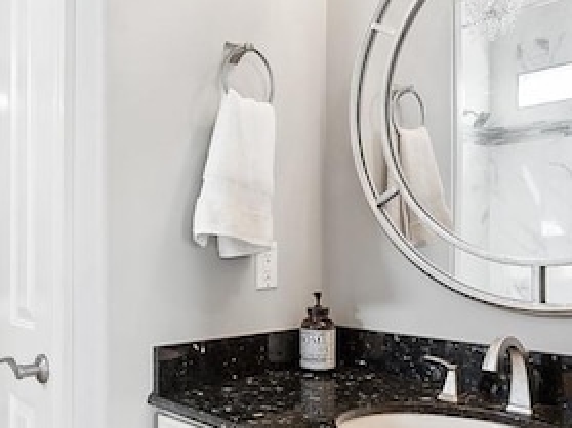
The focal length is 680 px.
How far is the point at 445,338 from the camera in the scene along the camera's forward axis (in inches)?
63.0

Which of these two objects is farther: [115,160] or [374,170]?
[374,170]

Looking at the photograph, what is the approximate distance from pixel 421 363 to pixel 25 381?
3.06ft

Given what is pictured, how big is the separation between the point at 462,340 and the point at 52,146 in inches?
39.9

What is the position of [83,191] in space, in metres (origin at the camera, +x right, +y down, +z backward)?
(-0.42, -0.05, -1.35)

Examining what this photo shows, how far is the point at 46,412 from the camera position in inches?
56.2

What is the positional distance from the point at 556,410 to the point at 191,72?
40.6 inches

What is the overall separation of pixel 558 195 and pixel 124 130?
897mm

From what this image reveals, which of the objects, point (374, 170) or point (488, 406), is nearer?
point (488, 406)

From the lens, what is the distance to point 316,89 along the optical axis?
1852 millimetres

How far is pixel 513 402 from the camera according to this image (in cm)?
138

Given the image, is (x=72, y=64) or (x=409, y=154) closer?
(x=72, y=64)

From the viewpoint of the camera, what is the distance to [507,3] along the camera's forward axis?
155cm

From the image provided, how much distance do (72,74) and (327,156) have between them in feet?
2.44

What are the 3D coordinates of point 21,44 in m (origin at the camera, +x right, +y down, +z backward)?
(-0.63, -0.40, -1.57)

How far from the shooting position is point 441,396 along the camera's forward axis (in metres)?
1.46

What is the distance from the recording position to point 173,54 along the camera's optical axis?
147cm

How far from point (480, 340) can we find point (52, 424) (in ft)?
3.15

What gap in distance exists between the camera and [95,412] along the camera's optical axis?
4.36 ft

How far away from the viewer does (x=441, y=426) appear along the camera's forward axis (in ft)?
4.53

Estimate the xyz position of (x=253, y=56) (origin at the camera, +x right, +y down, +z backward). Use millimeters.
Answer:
(-84, -380, -1659)
